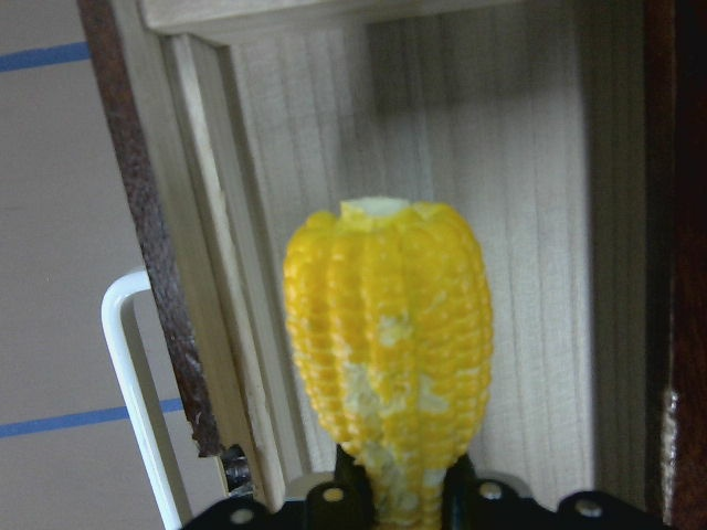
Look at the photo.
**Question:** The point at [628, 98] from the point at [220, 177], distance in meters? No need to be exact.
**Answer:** The distance is about 0.16m.

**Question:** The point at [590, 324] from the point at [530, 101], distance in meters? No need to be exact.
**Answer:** The distance is about 0.10m.

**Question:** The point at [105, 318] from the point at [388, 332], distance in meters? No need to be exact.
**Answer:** The distance is about 0.12m.

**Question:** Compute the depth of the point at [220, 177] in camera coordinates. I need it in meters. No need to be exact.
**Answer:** About 0.17m from the camera.

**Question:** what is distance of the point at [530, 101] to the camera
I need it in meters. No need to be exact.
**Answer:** Depth: 0.20m.

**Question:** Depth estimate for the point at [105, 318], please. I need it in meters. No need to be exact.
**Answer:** It's about 0.18m away.

